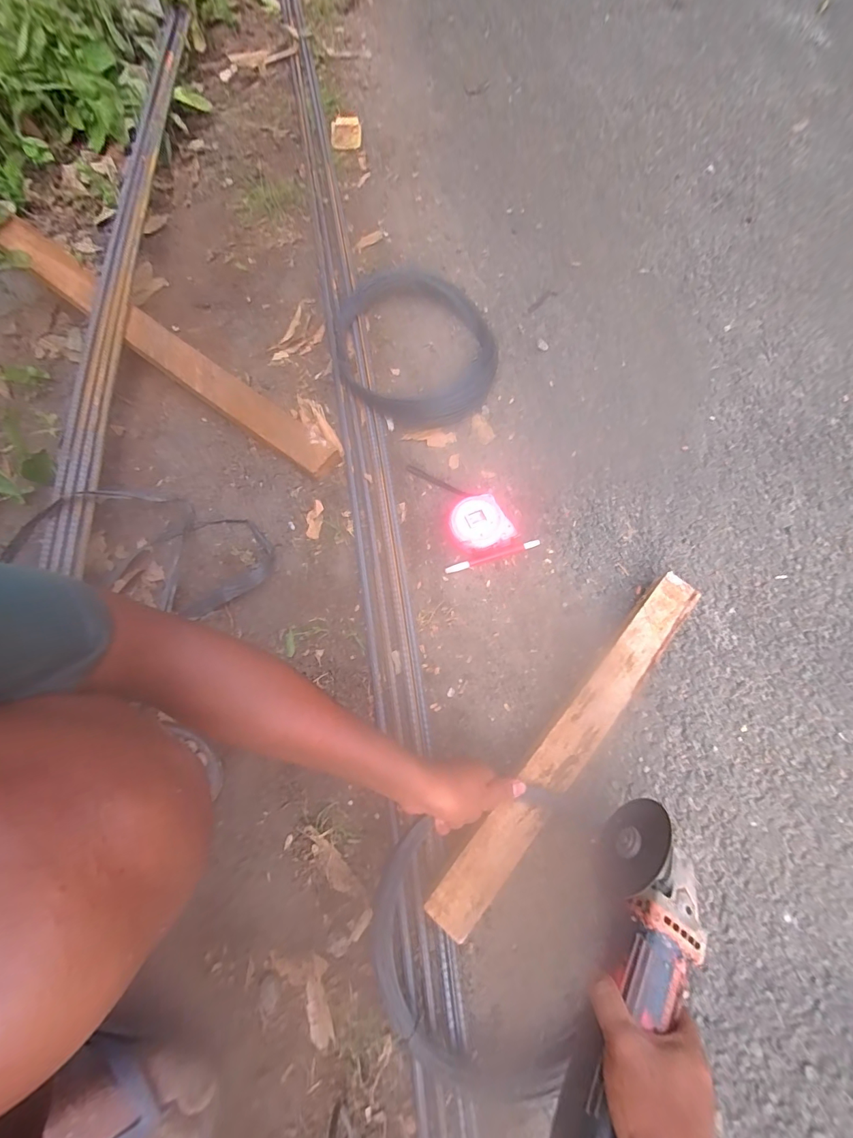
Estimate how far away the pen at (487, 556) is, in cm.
63.2
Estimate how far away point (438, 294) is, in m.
0.742
